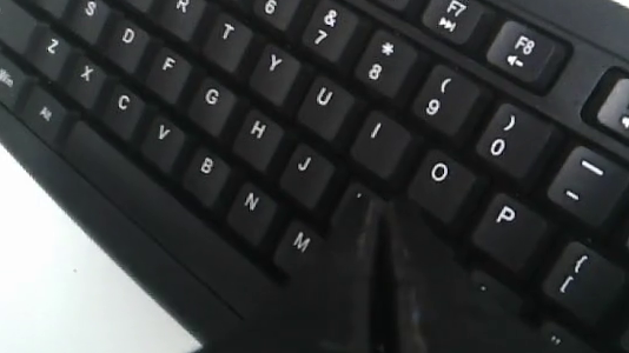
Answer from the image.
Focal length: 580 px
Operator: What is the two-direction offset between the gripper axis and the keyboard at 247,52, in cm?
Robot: Left: 3.8 cm / up: 2.9 cm.
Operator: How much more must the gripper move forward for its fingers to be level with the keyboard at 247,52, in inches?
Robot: ~2.6 in.
